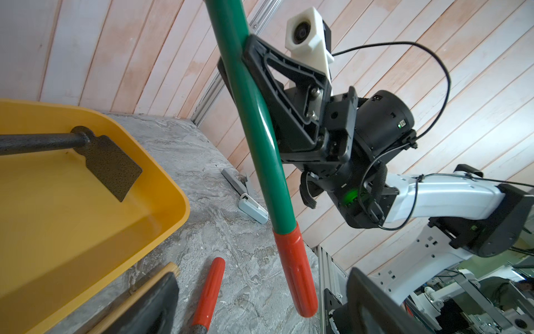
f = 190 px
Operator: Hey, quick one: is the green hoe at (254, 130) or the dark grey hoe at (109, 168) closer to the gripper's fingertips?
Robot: green hoe
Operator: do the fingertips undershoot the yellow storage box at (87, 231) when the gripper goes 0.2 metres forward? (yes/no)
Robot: no
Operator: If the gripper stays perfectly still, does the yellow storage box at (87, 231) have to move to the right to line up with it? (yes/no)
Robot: yes
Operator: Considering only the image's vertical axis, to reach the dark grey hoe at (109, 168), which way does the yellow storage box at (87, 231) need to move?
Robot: up
